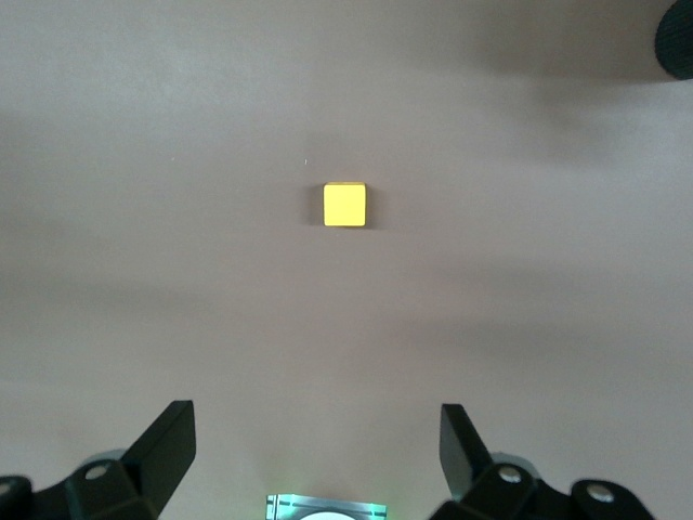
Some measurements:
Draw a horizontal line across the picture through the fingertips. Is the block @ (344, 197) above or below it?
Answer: above
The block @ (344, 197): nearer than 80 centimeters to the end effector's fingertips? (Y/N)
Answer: Y
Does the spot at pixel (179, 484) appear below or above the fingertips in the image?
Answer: below
